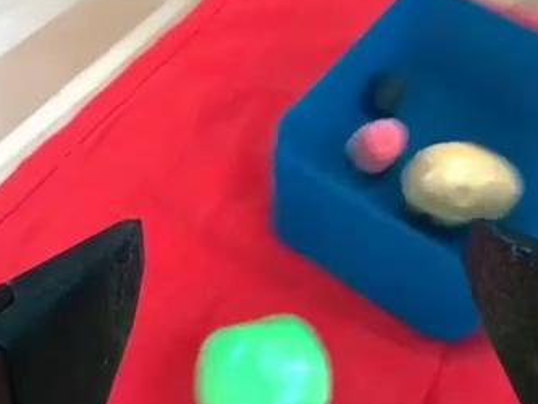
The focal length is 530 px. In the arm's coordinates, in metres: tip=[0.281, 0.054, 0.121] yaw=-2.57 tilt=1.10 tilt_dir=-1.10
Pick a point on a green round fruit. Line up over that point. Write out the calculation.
Green round fruit: pixel (264, 375)
Going straight down, the gripper lands at: (218, 400)
Offset right in the image ~ 0.014 m
Offset up in the image ~ 0.007 m
Image right, in the arm's axes = (cos(yaw), sin(yaw)) = (cos(-2.57), sin(-2.57)) = (-0.841, -0.541)
Image up, in the arm's axes = (-sin(yaw), cos(yaw)) = (0.541, -0.841)
Move = offset right * image right + offset up * image up = 0.014 * (-0.841, -0.541) + 0.007 * (0.541, -0.841) = (-0.008, -0.013) m
Target = tip + move = (0.281, 0.054) + (-0.008, -0.013) = (0.273, 0.041) m
Length of the move = sqrt((-0.008)**2 + (-0.013)**2) = 0.015 m
Lined up before moving (within 0.02 m)? 0.015 < 0.02, so yes
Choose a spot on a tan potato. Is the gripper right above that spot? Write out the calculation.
Tan potato: pixel (461, 180)
Going straight down, the gripper lands at: (218, 400)
Offset right in the image ~ 0.119 m
Offset up in the image ~ 0.110 m
Image right, in the arm's axes = (cos(yaw), sin(yaw)) = (cos(-2.57), sin(-2.57)) = (-0.841, -0.541)
Image up, in the arm's axes = (-sin(yaw), cos(yaw)) = (0.541, -0.841)
Move = offset right * image right + offset up * image up = 0.119 * (-0.841, -0.541) + 0.110 * (0.541, -0.841) = (-0.041, -0.157) m
Target = tip + move = (0.281, 0.054) + (-0.041, -0.157) = (0.240, -0.103) m
Length of the move = sqrt((-0.041)**2 + (-0.157)**2) = 0.162 m
Lined up (within 0.02 m)? 0.162 >= 0.02, so no
